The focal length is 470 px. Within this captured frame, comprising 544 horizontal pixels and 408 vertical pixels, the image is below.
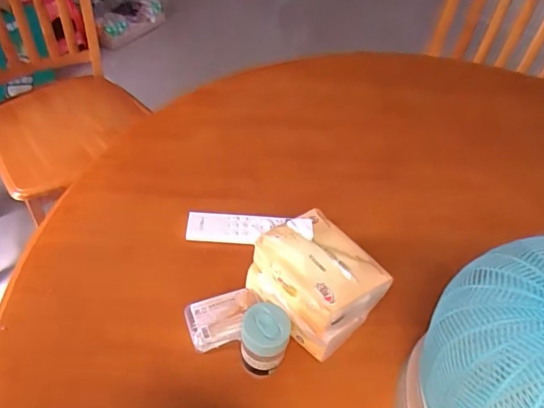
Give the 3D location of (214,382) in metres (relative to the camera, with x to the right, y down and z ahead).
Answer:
(-0.061, 0.191, 0.496)

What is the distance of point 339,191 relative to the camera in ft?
2.33

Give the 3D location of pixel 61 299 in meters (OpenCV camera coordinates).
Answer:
(-0.248, 0.113, 0.534)

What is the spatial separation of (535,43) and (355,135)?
2.444ft

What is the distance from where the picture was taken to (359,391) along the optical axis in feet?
1.64

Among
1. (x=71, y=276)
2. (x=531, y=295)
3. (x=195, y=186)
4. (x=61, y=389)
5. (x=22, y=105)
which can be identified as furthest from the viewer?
(x=22, y=105)

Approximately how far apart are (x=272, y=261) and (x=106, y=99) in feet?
3.11

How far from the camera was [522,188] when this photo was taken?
75.4cm

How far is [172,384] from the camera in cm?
49.4

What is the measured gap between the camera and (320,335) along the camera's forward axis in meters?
0.48

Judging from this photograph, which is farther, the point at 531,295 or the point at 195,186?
the point at 195,186

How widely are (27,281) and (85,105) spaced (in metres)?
0.83

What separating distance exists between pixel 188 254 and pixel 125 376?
170 mm

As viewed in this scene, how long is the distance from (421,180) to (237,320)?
0.40 m

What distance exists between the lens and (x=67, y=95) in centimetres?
131.6

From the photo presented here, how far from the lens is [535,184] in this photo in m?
0.76

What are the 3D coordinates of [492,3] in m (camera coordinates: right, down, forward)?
(0.562, -0.512, 1.223)

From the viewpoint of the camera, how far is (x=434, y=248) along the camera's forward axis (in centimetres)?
65.9

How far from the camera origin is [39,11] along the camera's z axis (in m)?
1.26

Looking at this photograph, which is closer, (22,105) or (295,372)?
(295,372)

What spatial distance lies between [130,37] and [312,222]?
2.00 m

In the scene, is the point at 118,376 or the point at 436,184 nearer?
the point at 118,376

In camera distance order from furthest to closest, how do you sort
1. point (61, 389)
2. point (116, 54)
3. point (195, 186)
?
point (116, 54)
point (195, 186)
point (61, 389)
